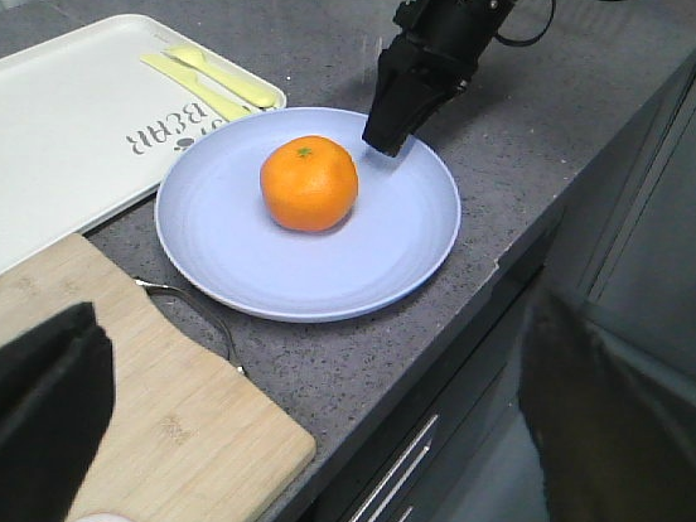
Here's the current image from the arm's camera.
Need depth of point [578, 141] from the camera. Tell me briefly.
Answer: In this image, the depth of point [578, 141] is roughly 55.9cm.
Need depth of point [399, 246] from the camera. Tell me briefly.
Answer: In this image, the depth of point [399, 246] is roughly 46.2cm.
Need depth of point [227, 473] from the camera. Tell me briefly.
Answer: In this image, the depth of point [227, 473] is roughly 33.1cm.
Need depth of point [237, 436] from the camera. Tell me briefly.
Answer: In this image, the depth of point [237, 436] is roughly 34.5cm.
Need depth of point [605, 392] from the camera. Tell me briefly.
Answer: In this image, the depth of point [605, 392] is roughly 8.6cm.
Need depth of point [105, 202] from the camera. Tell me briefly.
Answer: In this image, the depth of point [105, 202] is roughly 48.3cm.
